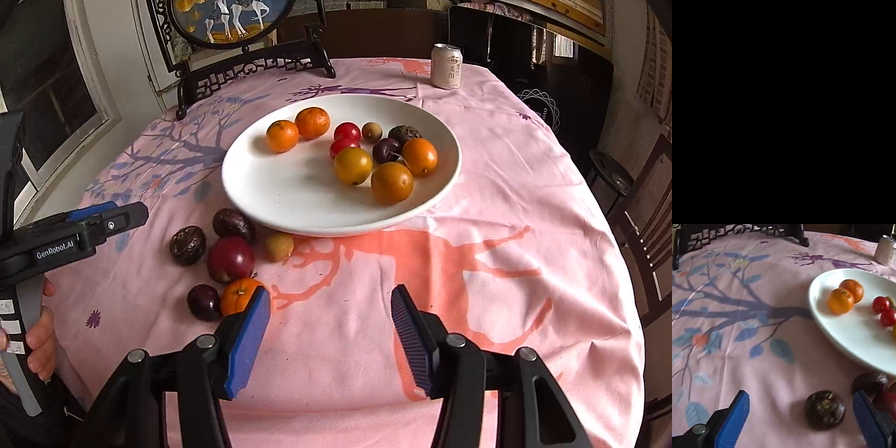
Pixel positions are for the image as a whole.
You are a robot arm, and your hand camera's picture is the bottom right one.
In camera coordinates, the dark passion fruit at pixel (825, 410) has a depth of 6.5 inches.
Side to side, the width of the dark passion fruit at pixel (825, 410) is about 1.5 inches.
